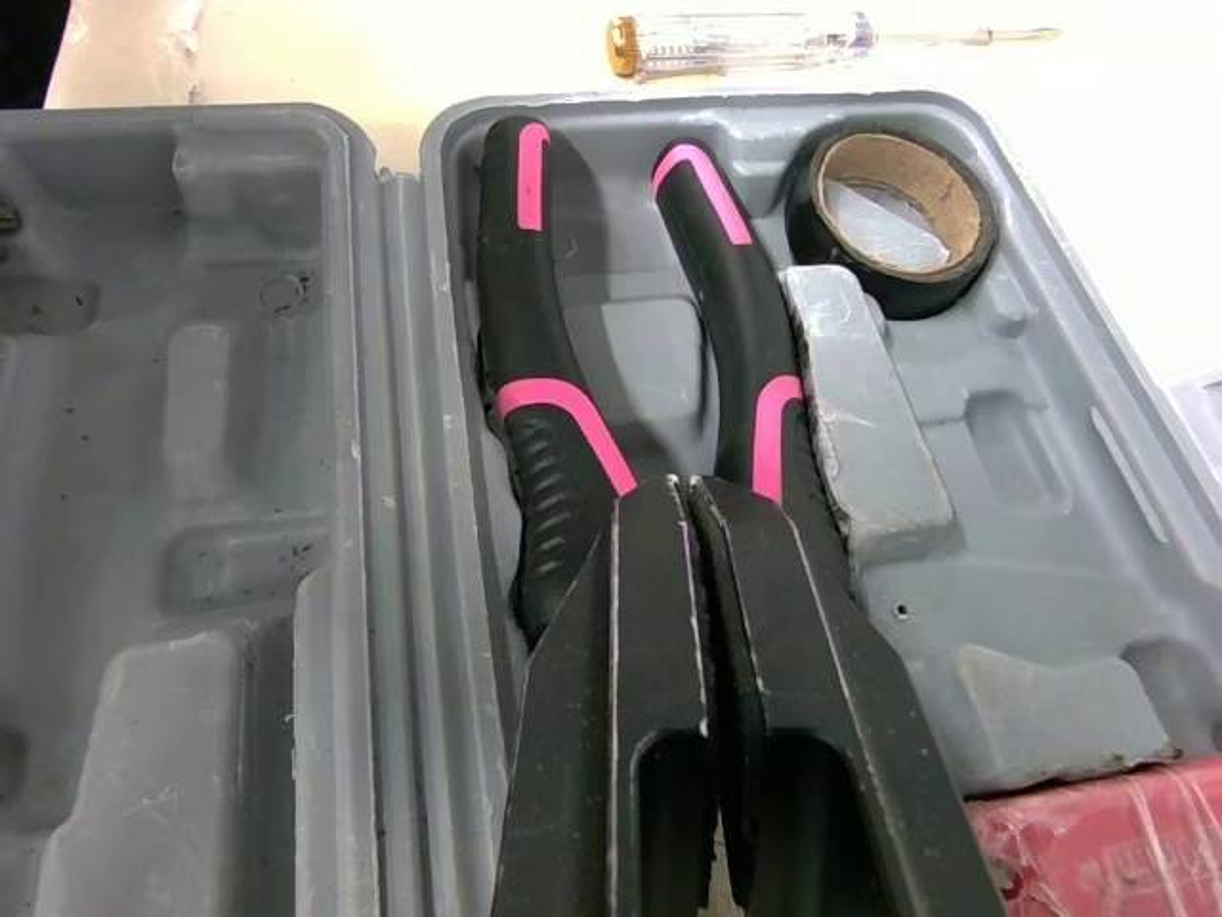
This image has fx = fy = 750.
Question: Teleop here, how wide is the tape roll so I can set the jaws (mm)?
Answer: 38 millimetres

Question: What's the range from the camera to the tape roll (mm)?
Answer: 135 millimetres

